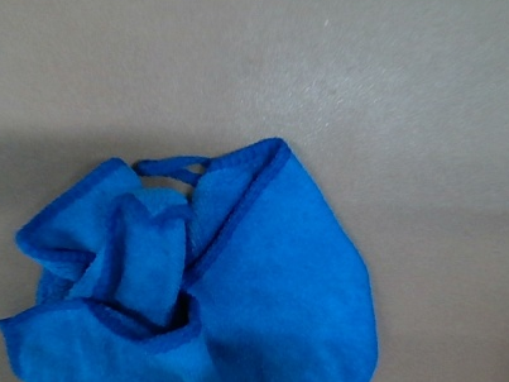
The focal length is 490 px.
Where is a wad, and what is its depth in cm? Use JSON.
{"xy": [196, 320], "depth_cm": 17.1}
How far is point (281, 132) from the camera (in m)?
0.205
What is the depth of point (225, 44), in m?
0.196
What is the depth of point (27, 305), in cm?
22.1
